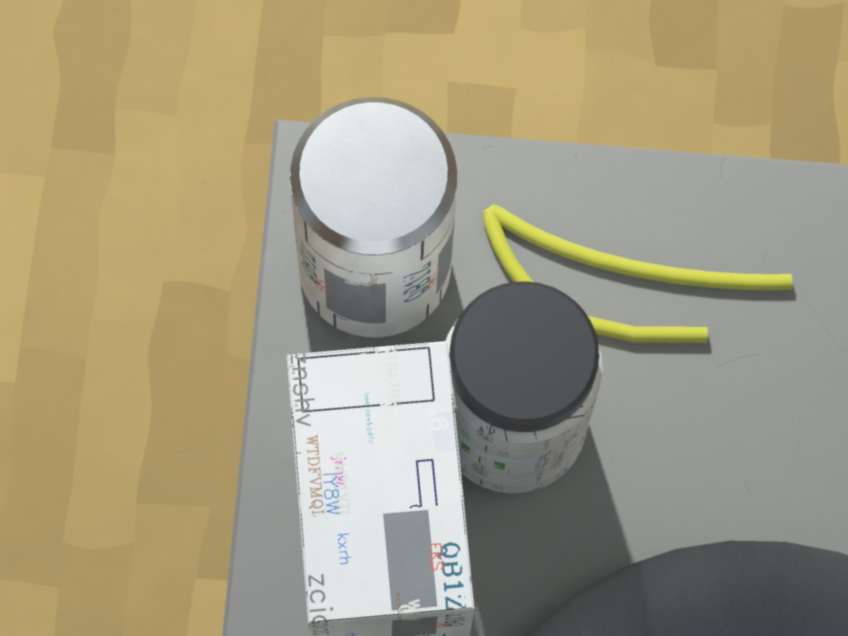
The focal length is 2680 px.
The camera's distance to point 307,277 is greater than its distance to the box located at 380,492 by 14.9 centimetres.
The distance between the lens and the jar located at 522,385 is 103.8 centimetres.
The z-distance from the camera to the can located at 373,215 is 104.6 centimetres.
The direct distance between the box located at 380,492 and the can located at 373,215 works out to 12.6 centimetres.
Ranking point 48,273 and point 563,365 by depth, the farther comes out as point 48,273.
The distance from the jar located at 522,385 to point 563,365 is 1.8 centimetres.
